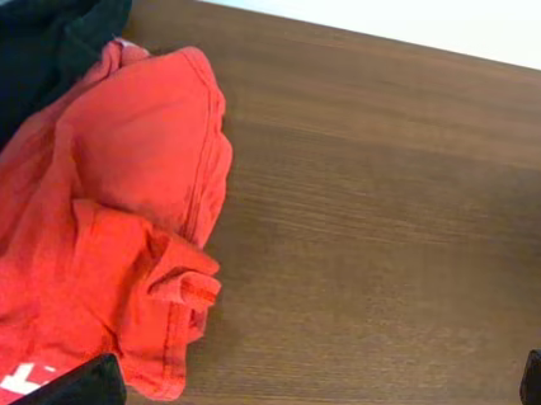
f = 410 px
**Question:** Distance the end effector must still advance to come level with the orange-red cloth at pixel [66, 271]? Use a full sentence.
**Answer:** To be level with the orange-red cloth at pixel [66, 271], the gripper must still advance 0.146 metres.

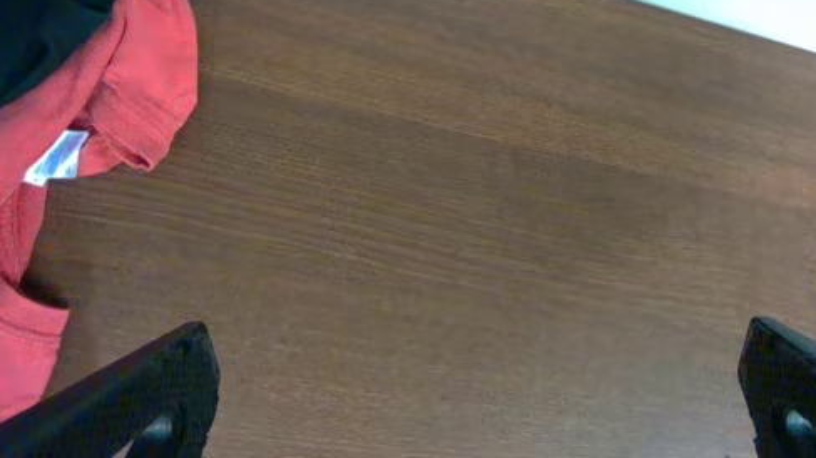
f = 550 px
**Question:** Distance the end effector must still advance to come level with the small white label at pixel [56, 166]? Use a full sentence.
**Answer:** To be level with the small white label at pixel [56, 166], the gripper must still advance 0.209 metres.

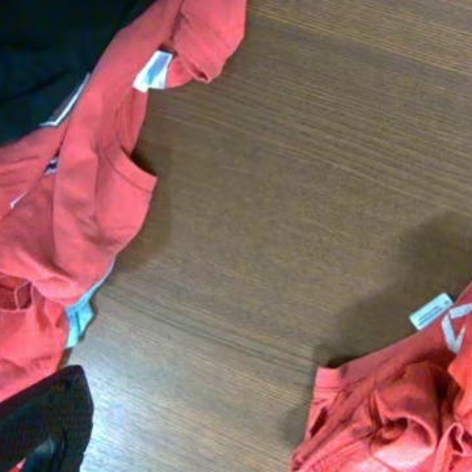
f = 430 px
**Question:** Distance the end effector must still advance to come level with the small white label at pixel [439, 303]? Use a full sentence.
**Answer:** To be level with the small white label at pixel [439, 303], the gripper must still advance 0.196 metres.

